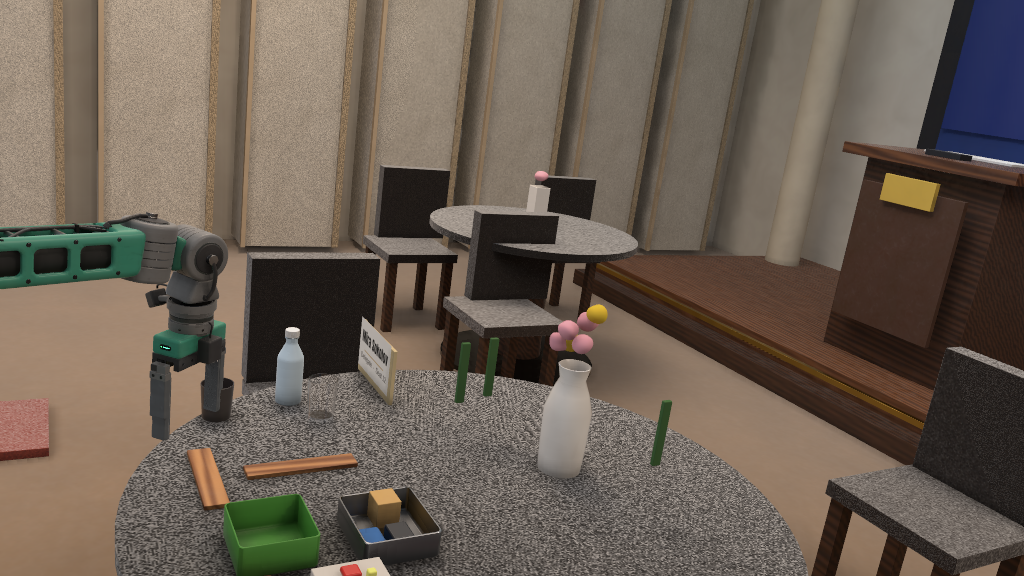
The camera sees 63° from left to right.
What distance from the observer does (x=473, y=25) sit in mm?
6649

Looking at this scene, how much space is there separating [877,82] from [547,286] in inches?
166.85

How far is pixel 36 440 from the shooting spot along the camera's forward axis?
301.5cm

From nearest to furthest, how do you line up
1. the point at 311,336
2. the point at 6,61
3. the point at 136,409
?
the point at 311,336
the point at 136,409
the point at 6,61

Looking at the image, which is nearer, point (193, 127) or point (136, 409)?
point (136, 409)

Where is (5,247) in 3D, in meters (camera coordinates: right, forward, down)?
(-0.593, 0.977, -0.047)

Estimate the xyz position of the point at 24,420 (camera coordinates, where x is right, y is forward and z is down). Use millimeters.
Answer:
(-1838, 3143, 500)

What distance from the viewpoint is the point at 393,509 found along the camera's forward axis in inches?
59.00

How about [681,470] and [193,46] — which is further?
[193,46]

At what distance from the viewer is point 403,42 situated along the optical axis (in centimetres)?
603.7

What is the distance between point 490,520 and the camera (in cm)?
158.1

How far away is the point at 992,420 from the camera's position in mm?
2531

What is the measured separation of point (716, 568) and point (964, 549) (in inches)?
45.85

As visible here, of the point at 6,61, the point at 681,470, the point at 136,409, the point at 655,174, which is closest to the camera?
the point at 681,470

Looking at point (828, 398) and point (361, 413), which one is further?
point (828, 398)

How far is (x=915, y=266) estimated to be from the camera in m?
4.258

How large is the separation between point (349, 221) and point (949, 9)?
4853 mm

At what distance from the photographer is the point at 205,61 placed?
214.93 inches

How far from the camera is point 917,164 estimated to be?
4.262 metres

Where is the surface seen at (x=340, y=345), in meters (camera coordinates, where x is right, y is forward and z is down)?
(-0.581, 2.822, 0.195)

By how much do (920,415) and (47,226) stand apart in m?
3.943

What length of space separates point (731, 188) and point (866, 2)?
6.874ft

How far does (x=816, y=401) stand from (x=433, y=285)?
8.662 ft
